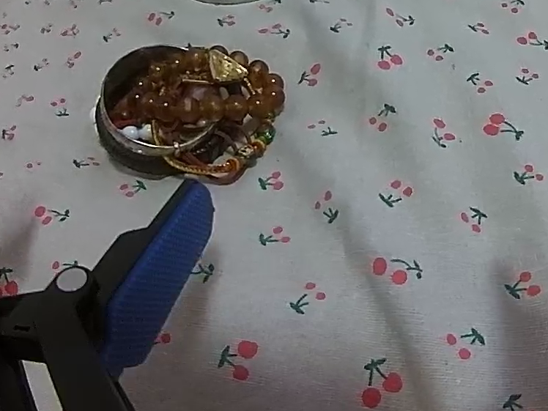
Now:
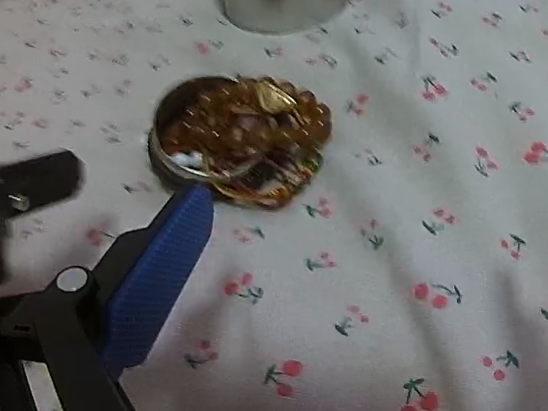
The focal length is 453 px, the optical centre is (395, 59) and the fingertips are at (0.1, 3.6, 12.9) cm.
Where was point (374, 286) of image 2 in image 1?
[329, 261]
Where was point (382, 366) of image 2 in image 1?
[341, 346]
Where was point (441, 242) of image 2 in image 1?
[399, 215]
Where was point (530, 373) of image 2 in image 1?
[497, 351]
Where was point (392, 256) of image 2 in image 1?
[348, 230]
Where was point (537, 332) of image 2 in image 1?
[501, 308]
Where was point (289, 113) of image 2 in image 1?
[240, 82]
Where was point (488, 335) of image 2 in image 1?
[450, 312]
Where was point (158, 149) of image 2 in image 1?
[107, 122]
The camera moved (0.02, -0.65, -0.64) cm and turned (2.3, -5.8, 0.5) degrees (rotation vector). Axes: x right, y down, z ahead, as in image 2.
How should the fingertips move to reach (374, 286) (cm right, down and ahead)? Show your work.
In image 1: (329, 261)
Lens distortion: too large to triangulate
Depth by eye ~ 15.5 cm
Right of the camera ~ -0.8 cm
Down from the camera ~ 8.5 cm
From the fingertips = (right, down, depth) - fingertips = (-0.8, 8.5, 15.5) - (0.1, 3.6, 12.9) = (-0.9, 4.9, 2.6) cm
If I closed now, would that point be between the fingertips? no
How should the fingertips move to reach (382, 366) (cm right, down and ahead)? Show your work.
In image 1: (341, 346)
Lens distortion: too large to triangulate
Depth by eye ~ 12.7 cm
Right of the camera ~ -0.4 cm
Down from the camera ~ 10.4 cm
From the fingertips = (right, down, depth) - fingertips = (-0.4, 10.4, 12.7) - (0.1, 3.6, 12.9) = (-0.5, 6.8, -0.2) cm
If I closed now, would that point be between the fingertips? no
